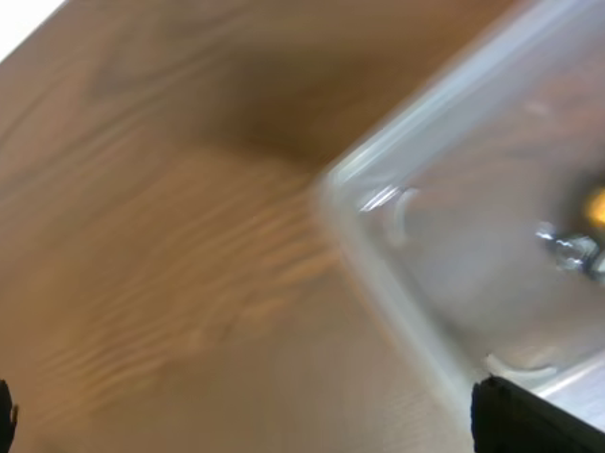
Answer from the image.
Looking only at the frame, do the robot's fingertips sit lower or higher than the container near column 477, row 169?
Lower.
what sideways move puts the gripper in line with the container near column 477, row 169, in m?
Right: 0.151 metres.
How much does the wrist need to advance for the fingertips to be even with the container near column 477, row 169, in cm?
22.0 centimetres.
